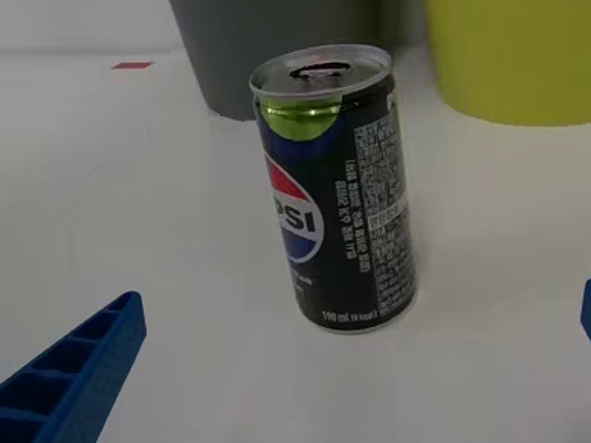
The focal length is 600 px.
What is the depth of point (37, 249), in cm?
32.7
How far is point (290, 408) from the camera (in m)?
0.21
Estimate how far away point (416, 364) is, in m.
0.22
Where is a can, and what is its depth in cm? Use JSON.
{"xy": [332, 144], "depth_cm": 20.2}
